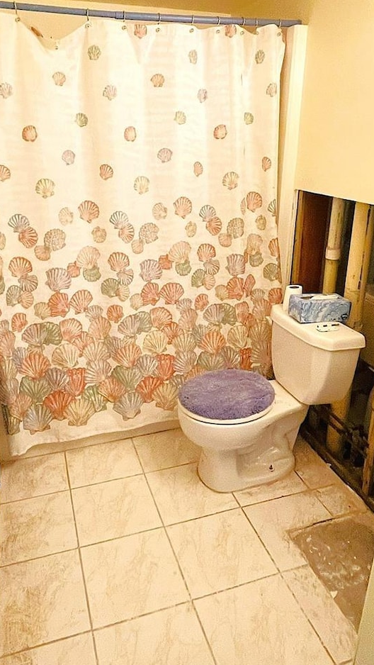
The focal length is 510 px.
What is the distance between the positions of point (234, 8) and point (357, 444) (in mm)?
2117

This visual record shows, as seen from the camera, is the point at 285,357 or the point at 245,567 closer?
the point at 245,567

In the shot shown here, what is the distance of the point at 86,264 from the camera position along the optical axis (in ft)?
7.04

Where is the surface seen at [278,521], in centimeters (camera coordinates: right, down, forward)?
(36, 75, 204)

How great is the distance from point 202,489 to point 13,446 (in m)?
0.86

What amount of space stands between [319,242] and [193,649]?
5.57 feet

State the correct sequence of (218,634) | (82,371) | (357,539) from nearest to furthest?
(218,634)
(357,539)
(82,371)

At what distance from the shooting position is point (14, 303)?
2.08 metres

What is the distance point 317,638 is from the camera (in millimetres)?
1603

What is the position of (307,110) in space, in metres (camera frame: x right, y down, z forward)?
(0.51, -0.95, 2.13)

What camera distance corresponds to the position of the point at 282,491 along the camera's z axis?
2.20 metres

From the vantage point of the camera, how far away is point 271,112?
7.00 ft

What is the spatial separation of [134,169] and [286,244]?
81cm

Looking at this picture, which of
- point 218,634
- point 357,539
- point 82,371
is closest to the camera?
point 218,634

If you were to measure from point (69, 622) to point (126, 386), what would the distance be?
996 mm

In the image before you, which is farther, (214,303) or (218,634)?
(214,303)

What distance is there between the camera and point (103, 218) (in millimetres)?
2104

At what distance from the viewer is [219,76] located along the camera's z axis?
204cm

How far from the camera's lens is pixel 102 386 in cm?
235

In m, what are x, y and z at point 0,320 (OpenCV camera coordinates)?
(-0.76, -0.05, 2.08)

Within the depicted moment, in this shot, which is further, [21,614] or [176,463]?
[176,463]

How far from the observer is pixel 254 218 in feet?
7.51

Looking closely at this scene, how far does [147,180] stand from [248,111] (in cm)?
53
